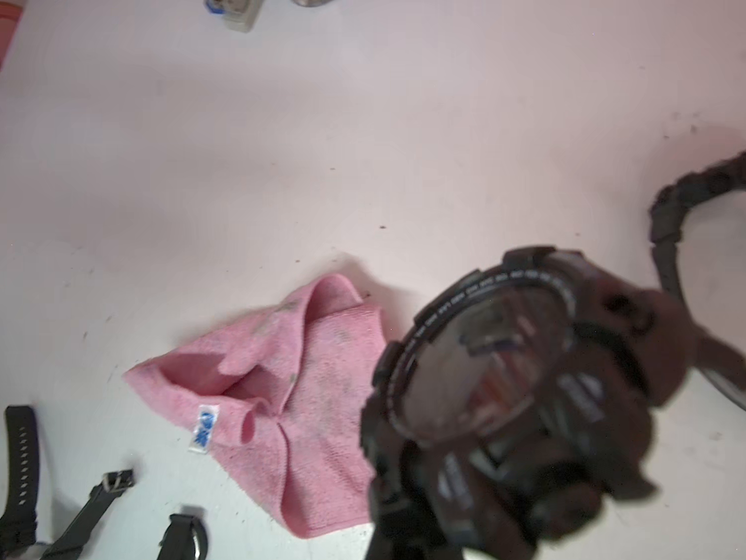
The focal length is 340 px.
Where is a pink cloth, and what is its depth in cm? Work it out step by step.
Position in the image: (283, 369)
Edges: (241, 320), (340, 528)
Size in pixels = √((340 - 241)² + (528 - 320)²) = 230 px
True size ≈ 16.6 cm
Distance from the camera = focal length · true size / size in pixels = 340 · 16.6 / 230 = 24.5 cm
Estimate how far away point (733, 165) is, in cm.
17.5
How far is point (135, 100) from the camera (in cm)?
37.4
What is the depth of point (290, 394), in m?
0.254
